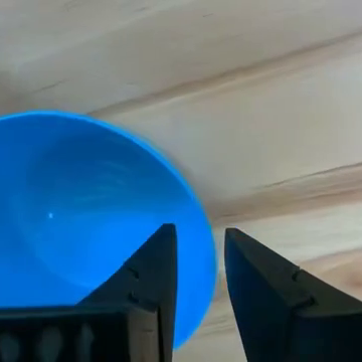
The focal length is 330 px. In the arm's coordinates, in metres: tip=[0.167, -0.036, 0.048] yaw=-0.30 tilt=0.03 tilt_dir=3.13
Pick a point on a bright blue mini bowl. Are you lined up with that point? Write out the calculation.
Bright blue mini bowl: pixel (51, 221)
Where the gripper would land: (198, 185)
Offset right in the image ≈ -0.075 m
Offset up in the image ≈ -0.021 m
Image right, in the arm's axes = (cos(yaw), sin(yaw)) = (cos(-0.30), sin(-0.30)) = (0.955, -0.296)
Image up, in the arm's axes = (-sin(yaw), cos(yaw)) = (0.296, 0.955)
Move = offset right * image right + offset up * image up = -0.075 * (0.955, -0.296) + (-0.021) * (0.296, 0.955) = (-0.078, 0.002) m
New position = tip + move = (0.167, -0.036) + (-0.078, 0.002) = (0.089, -0.034) m
Distance to move = sqrt((-0.078)^2 + 0.002^2) = 0.078 m
Lined up (within 0.02 m)? 0.078 >= 0.02, so no
